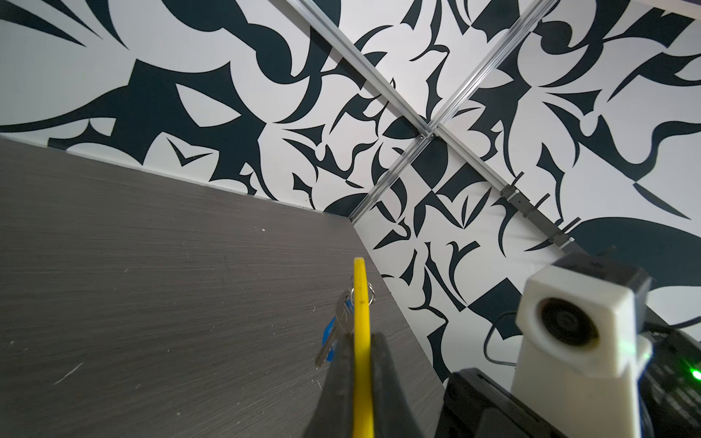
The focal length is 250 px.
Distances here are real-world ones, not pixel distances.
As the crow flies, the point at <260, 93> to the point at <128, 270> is 37 cm.
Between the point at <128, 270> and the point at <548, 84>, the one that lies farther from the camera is the point at <548, 84>.
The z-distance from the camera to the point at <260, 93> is 52 cm.
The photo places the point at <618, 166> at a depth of 56 cm.
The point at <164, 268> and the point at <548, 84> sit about 96 cm from each other.
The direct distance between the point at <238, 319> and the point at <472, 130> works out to 79 cm.
